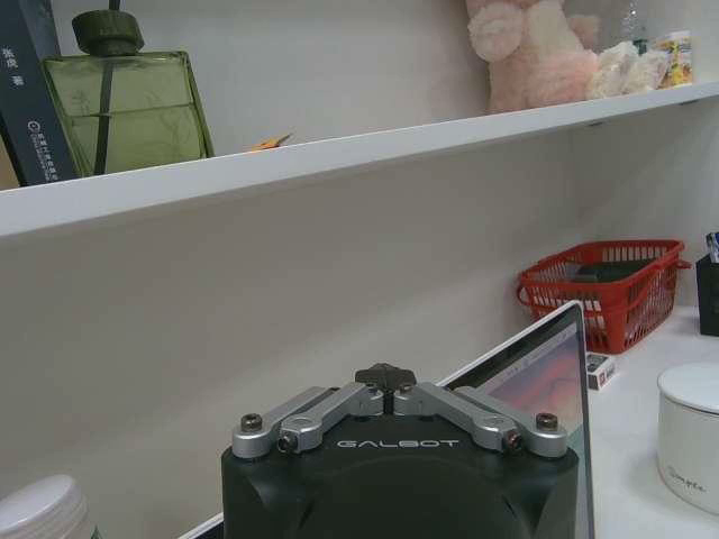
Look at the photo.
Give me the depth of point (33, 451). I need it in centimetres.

Roughly 38.2 centimetres

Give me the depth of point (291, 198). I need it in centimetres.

Roughly 50.6 centimetres

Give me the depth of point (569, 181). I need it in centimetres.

Roughly 82.0 centimetres

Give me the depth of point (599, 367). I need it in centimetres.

Roughly 56.7 centimetres

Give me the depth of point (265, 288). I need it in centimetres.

Roughly 49.4 centimetres

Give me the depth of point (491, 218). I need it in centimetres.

Roughly 69.9 centimetres

